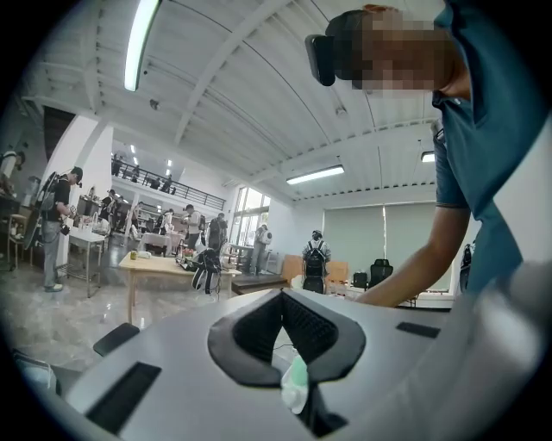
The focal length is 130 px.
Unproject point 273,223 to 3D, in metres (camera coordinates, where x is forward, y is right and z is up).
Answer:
(4.950, -0.142, -0.129)

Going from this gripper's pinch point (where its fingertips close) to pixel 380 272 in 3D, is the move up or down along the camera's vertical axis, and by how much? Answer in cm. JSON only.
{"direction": "down", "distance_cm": 110.1}

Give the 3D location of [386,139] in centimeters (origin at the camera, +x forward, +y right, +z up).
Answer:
(128.8, 147.8, 109.0)

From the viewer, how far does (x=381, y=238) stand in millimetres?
2722

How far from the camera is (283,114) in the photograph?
144.3cm

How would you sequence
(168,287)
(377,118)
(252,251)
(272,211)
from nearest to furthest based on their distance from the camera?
1. (377,118)
2. (168,287)
3. (252,251)
4. (272,211)

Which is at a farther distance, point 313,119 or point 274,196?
point 274,196

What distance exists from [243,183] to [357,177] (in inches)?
106.03

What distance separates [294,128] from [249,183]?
1.78 m

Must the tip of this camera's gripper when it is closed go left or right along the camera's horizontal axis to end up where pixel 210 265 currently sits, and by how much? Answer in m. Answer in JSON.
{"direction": "left", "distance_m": 0.762}

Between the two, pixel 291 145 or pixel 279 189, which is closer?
pixel 291 145

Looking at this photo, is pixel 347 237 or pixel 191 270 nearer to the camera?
pixel 191 270

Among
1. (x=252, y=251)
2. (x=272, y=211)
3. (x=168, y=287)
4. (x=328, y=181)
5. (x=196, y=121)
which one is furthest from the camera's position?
(x=272, y=211)

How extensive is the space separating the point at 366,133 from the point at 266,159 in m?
1.83

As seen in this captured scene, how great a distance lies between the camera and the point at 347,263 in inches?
114.54

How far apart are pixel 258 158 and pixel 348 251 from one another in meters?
3.19

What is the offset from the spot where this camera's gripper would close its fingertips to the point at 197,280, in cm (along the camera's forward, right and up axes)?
(105.1, -83.4, -57.4)

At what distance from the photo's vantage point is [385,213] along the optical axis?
9.035 ft

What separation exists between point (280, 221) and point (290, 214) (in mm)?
458

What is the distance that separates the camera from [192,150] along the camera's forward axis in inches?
82.81

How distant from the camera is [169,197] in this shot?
4.67 metres

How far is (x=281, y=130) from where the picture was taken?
1.73 metres

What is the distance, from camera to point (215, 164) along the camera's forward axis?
246.6 centimetres

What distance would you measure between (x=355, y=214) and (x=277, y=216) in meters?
2.72

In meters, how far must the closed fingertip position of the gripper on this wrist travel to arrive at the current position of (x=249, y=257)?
3.99

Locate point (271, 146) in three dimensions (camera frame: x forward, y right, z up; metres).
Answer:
(2.112, -0.111, 1.292)

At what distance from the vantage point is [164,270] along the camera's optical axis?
3.298 ft
